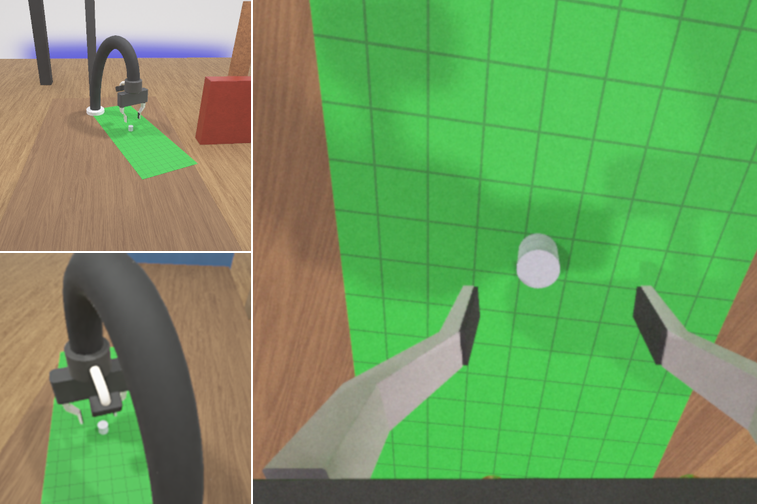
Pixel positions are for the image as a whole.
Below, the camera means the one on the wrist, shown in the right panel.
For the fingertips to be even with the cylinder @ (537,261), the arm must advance 1 inch.
